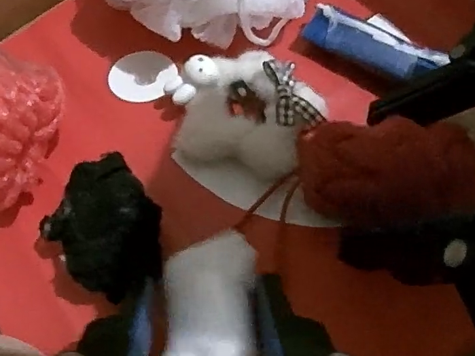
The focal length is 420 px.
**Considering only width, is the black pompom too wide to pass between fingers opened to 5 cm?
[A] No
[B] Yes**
[A]

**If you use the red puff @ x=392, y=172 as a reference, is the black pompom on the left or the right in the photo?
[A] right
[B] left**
[B]

